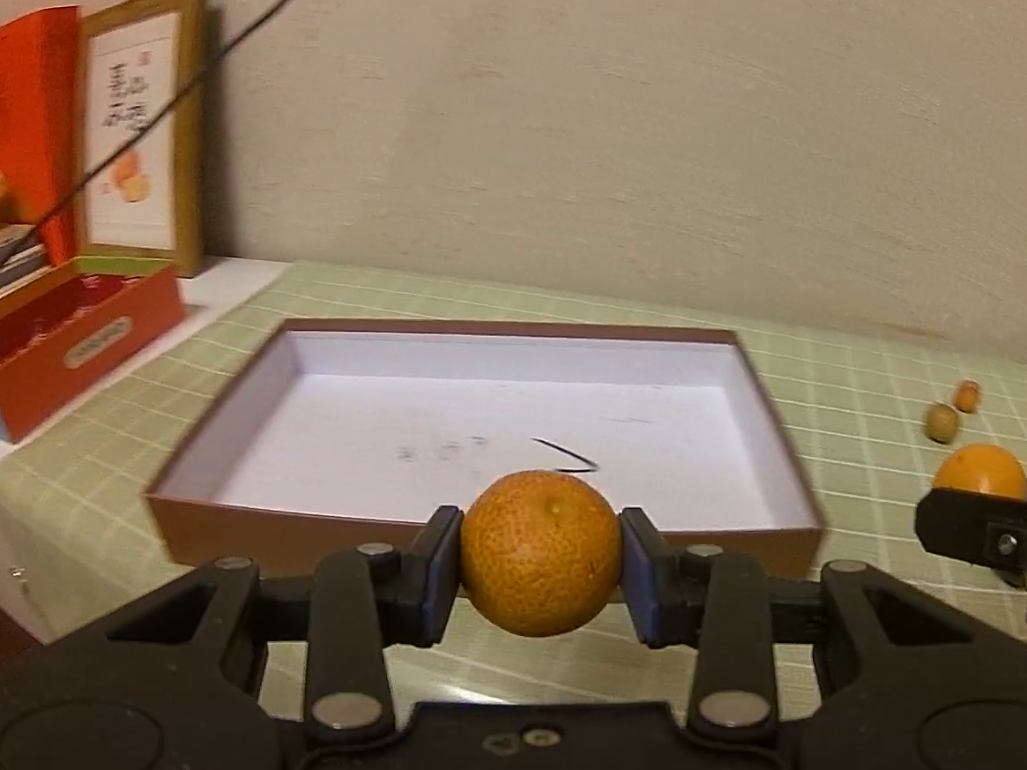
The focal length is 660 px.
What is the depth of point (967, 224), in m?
0.50
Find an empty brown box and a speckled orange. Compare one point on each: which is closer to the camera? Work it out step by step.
Empty brown box: pixel (771, 426), depth ≈ 35.5 cm
Speckled orange: pixel (539, 551), depth ≈ 12.6 cm
Compare the depths: 12.6 < 35.5
Closer: speckled orange
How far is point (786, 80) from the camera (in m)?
0.50
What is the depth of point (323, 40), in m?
0.59
